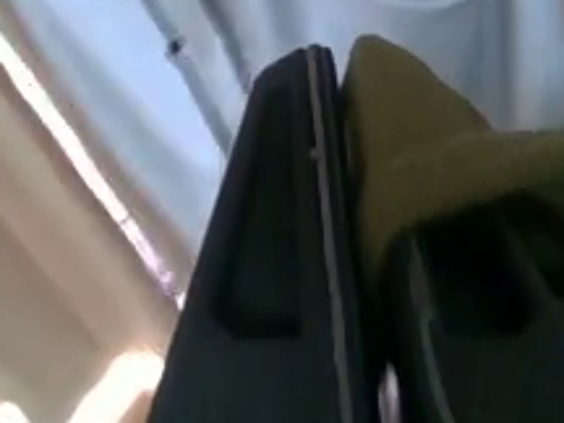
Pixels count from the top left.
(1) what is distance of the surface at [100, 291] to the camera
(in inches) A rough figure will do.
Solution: About 44 inches
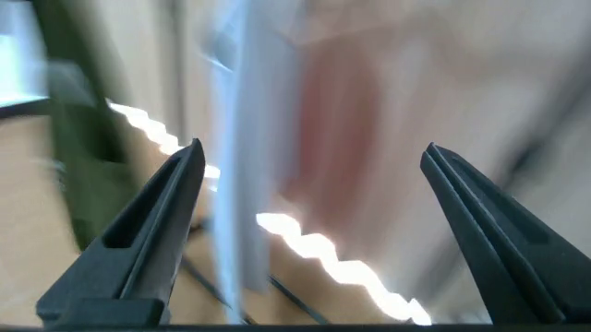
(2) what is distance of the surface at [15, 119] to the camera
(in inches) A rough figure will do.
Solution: About 57 inches
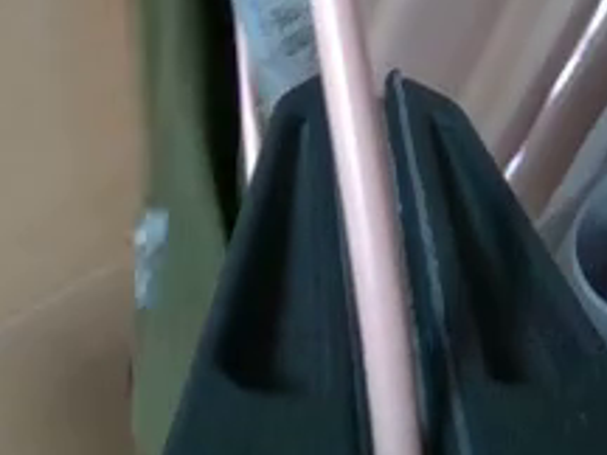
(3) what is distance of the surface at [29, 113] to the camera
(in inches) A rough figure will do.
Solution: About 53 inches
